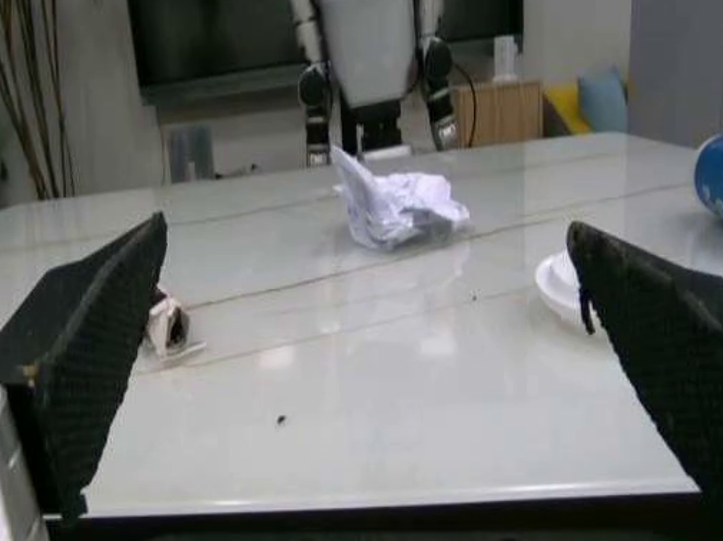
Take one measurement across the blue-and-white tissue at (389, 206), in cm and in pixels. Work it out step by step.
Real span ≈ 13.2 cm
Edges: (339, 193), (462, 227)
Span in pixels = √((462 - 339)² + (227 - 193)²) = 128 px
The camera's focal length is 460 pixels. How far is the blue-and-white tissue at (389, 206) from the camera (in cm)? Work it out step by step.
Depth = focal length × real span / span in pixels = 460 × 13.2 / 128 = 47.4 cm
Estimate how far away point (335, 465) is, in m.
0.225
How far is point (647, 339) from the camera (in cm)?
9.3
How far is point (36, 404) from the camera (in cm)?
7.0
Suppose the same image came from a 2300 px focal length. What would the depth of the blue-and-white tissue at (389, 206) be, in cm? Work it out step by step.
Depth = focal length × real span / span in pixels = 2300 × 13.2 / 128 = 237.2 cm
